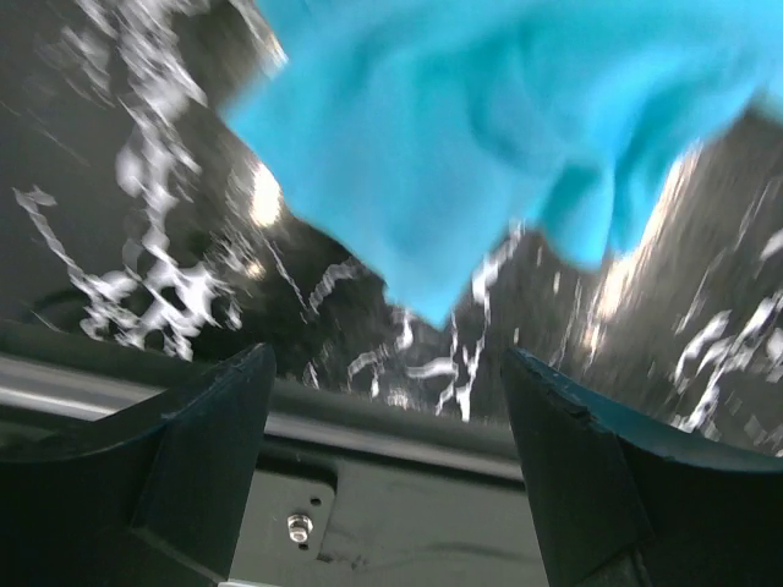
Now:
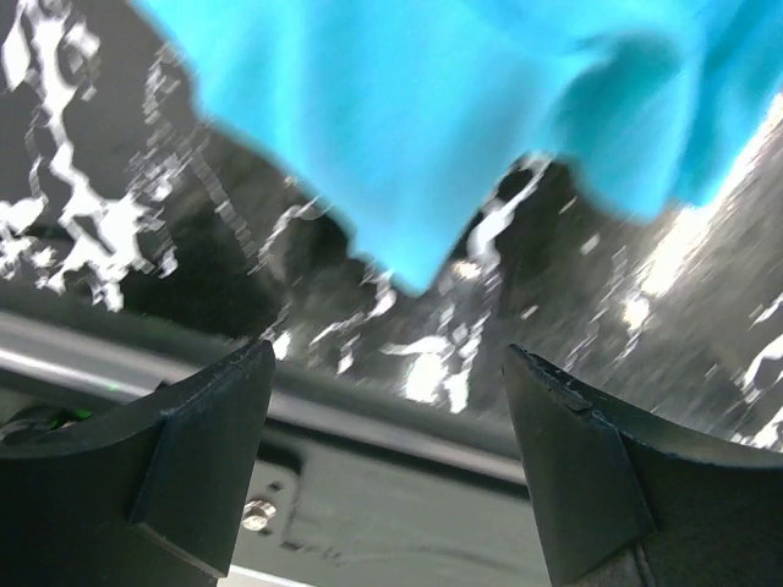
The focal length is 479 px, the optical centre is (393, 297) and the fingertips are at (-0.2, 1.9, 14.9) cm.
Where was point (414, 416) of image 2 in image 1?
[429, 428]
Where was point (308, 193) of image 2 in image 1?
[345, 257]
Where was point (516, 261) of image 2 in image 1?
[505, 300]
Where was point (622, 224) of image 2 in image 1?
[577, 270]
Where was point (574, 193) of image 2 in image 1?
[543, 252]
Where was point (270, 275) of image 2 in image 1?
[315, 322]
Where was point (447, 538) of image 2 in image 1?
[458, 536]
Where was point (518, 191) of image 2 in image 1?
[504, 251]
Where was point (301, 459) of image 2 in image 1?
[336, 475]
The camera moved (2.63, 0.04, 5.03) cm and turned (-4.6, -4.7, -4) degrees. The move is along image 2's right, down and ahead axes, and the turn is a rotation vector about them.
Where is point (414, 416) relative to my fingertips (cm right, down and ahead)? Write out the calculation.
In image 1: (429, 428)
Lens distortion: small
Corrected for the turn = (429, 428) rotated by (4.6, 4.7, 4) degrees = (460, 392)
Disparity in x = 460 - 414 = 46 px
Pixels from centre = 460 - 393 = 67 px
Depth = (focal length · move right - pixels from centre · move ahead) / disparity = (479 · 2.63 - 67 · 5.03) / 46 = (1259.77 - 337.01) / 46 = 922.76 / 46 = 20.1 cm
Right of the camera = (x - centre x) · depth / focal length = (414 - 393) · 20.1 / 479 = 0.9 cm
Down from the camera = (y - centre y) · depth / focal length = (416 - 297) · 20.1 / 479 = 5.0 cm
Offset = (right, down, depth) - fingertips = (0.9, 5.0, 20.1) - (-0.2, 1.9, 14.9) = (1.1, 3.1, 5.2) cm
If I closed now, would that point be between the fingertips? no
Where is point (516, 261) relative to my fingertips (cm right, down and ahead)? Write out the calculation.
In image 1: (505, 300)
Lens distortion: small
Corrected for the turn = (505, 300) rotated by (4.6, 4.7, 4) degrees = (548, 271)
Disparity in x = 548 - 516 = 32 px
Pixels from centre = 548 - 393 = 155 px
Depth = (focal length · move right - pixels from centre · move ahead) / disparity = (479 · 2.63 - 155 · 5.03) / 32 = (1259.77 - 779.65) / 32 = 480.12 / 32 = 15.0 cm
Right of the camera = (x - centre x) · depth / focal length = (516 - 393) · 15.0 / 479 = 3.9 cm
Down from the camera = (y - centre y) · depth / focal length = (261 - 297) · 15.0 / 479 = -1.1 cm
Offset = (right, down, depth) - fingertips = (3.9, -1.1, 15.0) - (-0.2, 1.9, 14.9) = (4.1, -3.0, 0.1) cm
If I closed now, would that point be between the fingertips? no
